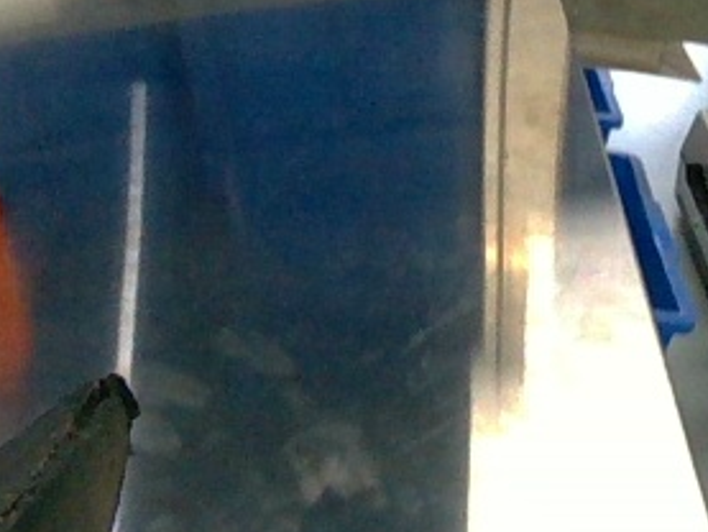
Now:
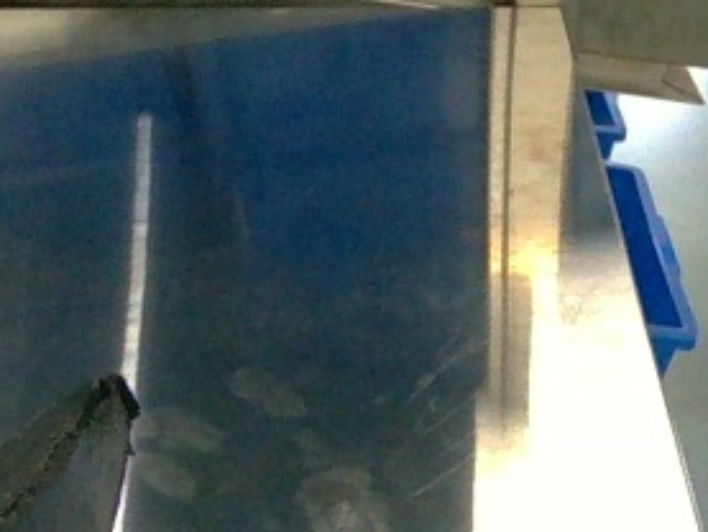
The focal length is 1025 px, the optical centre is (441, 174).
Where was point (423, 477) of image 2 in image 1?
[414, 433]
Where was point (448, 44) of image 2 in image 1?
[443, 17]
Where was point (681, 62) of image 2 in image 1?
[678, 39]
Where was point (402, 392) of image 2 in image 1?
[394, 351]
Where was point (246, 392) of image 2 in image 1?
[234, 351]
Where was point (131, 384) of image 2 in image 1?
[116, 343]
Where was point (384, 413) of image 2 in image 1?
[375, 371]
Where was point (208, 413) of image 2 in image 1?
[195, 371]
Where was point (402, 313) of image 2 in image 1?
[394, 274]
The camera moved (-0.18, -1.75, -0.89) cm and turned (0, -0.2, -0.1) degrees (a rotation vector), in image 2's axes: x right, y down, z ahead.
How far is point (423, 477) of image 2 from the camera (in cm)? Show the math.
Same point in image 1: (414, 433)
Lens distortion: small
Corrected for the turn = (414, 433) rotated by (0, 0.2, 0.1) degrees = (417, 433)
Parallax in y = 433 - 477 = -44 px
Pixels from centre = 433 - 174 = 259 px
Depth = (focal length * move down - pixels from centre * move ahead) / parallax = (1025 * (-1.75) - 259 * (-0.89)) / (-44) = (-1793.75 - (-230.51)) / (-44) = -1563.24 / (-44) = 35.5 cm
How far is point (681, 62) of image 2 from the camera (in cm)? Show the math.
Same point in image 1: (678, 39)
Lens distortion: small
Corrected for the turn = (678, 39) rotated by (0, 0.2, 0.1) degrees = (682, 39)
Parallax in y = 39 - 62 = -23 px
Pixels from centre = 39 - 174 = -135 px
Depth = (focal length * move down - pixels from centre * move ahead) / parallax = (1025 * (-1.75) - (-135) * (-0.89)) / (-23) = (-1793.75 - 120.15) / (-23) = -1913.9 / (-23) = 83.2 cm
